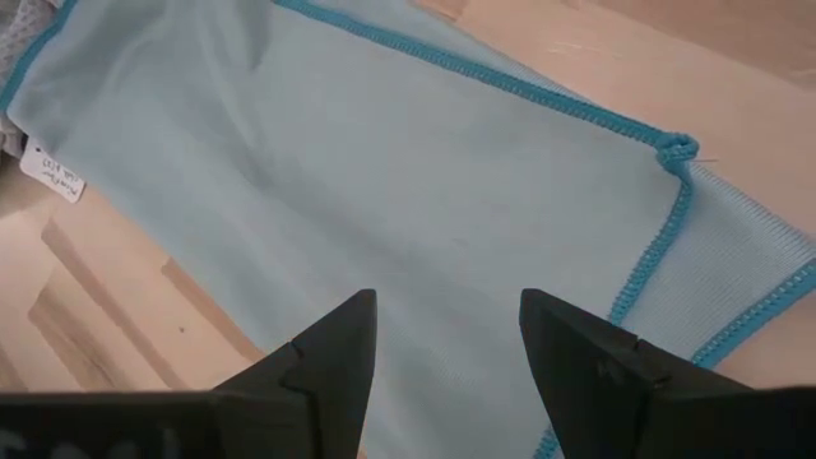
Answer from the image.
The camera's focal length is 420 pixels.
In the left-right direction, the white card is displaced from the claw by 257 millimeters left.
In the pointing direction, the distance still to close between the jaws and the white card is 174 millimeters.
